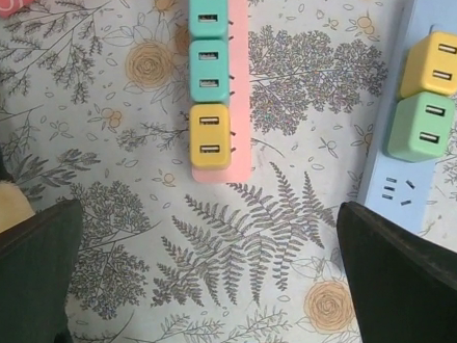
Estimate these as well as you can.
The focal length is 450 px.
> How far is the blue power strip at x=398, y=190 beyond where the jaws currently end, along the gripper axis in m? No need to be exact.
Around 0.11 meters to go.
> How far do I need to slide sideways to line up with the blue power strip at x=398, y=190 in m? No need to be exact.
For the blue power strip at x=398, y=190: 0.13 meters right.
